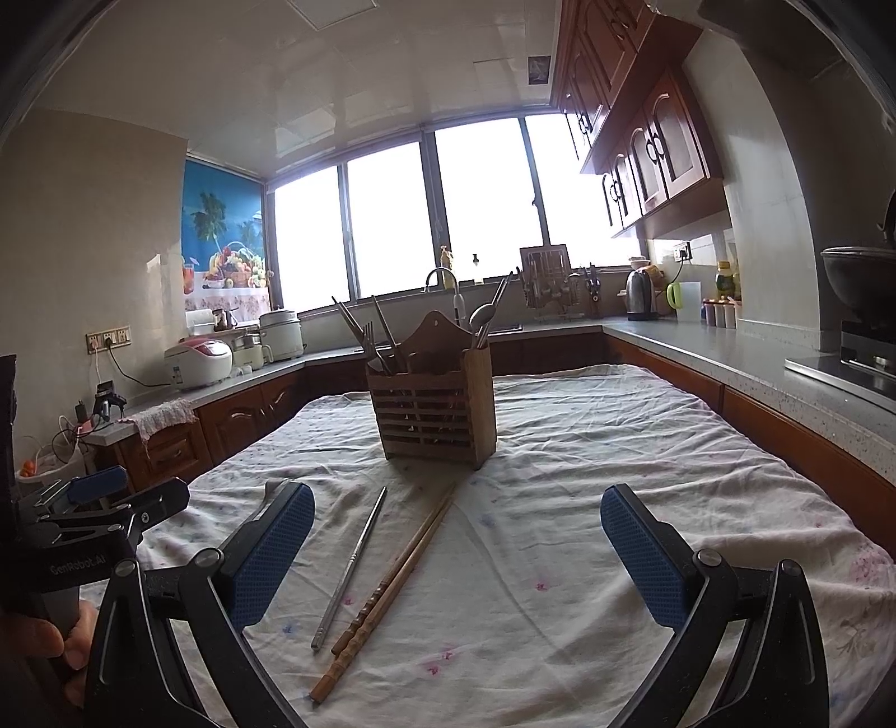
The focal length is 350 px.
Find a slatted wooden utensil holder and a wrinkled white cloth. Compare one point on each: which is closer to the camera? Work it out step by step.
Slatted wooden utensil holder: pixel (437, 410), depth ≈ 40.3 cm
Wrinkled white cloth: pixel (521, 617), depth ≈ 17.5 cm
Compare the depths: 17.5 < 40.3
Closer to the camera: wrinkled white cloth
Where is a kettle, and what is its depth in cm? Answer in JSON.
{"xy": [639, 287], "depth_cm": 132.1}
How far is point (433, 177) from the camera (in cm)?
202.8
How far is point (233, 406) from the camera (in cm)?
115.1
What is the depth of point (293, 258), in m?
2.326
